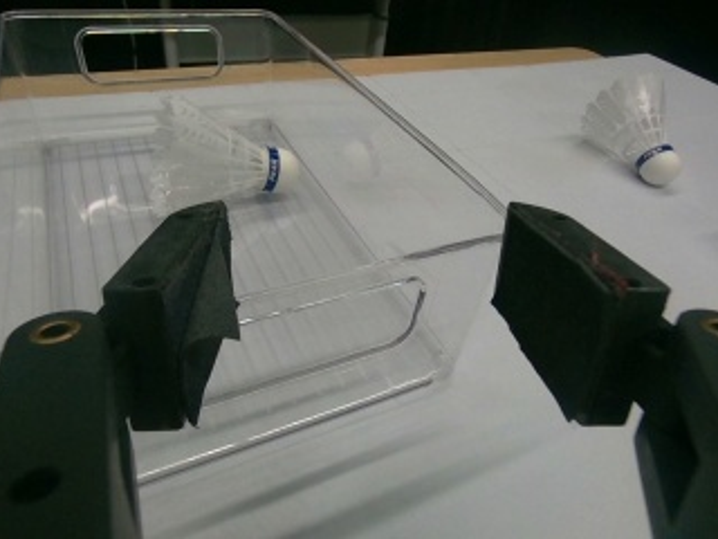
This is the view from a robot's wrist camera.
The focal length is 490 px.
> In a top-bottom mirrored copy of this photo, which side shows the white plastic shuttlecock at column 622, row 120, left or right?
right
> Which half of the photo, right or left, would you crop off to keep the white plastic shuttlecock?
left
